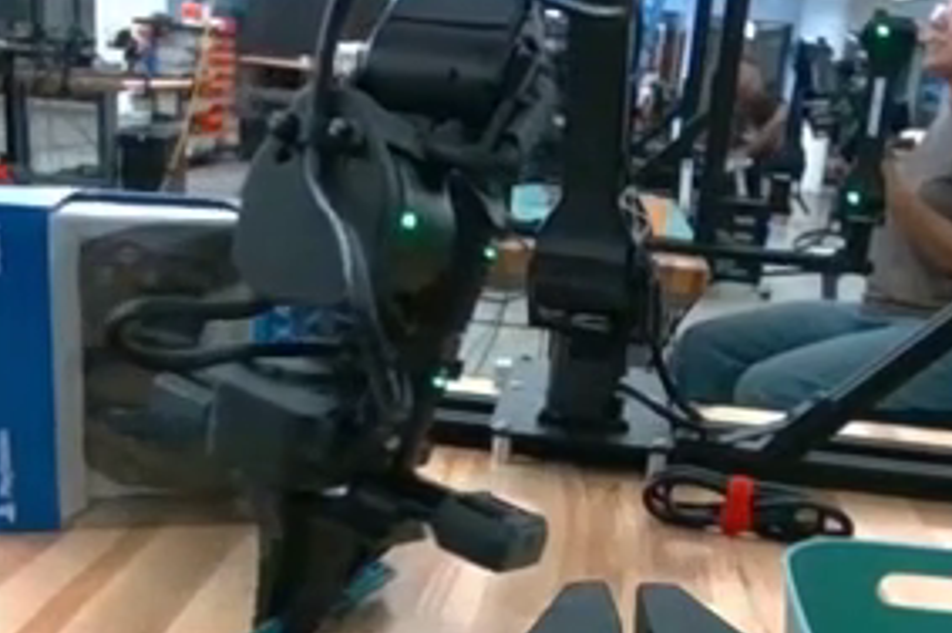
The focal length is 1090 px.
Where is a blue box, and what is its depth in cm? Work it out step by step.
Location: (85, 429)
Edge pixels: (100, 193), (118, 519)
Size in the image = √((118 - 100)² + (519 - 193)²) = 326 px
Real size ≈ 16.9 cm
Distance from the camera = focal length · real size / size in the image = 1090 · 16.9 / 326 = 56.5 cm
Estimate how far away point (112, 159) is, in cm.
456.4
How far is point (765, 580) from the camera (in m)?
0.588
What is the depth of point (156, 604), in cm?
49.8
